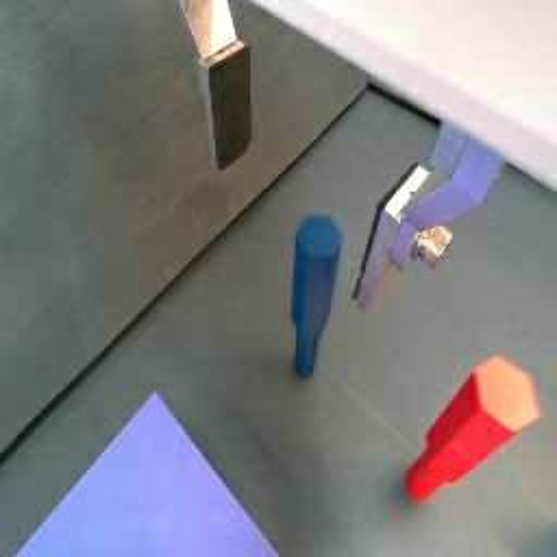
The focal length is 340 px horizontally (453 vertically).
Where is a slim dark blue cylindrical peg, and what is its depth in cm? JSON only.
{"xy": [318, 238], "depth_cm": 16.1}
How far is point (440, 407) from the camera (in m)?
0.225
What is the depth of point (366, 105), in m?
0.394
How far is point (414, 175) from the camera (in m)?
0.111
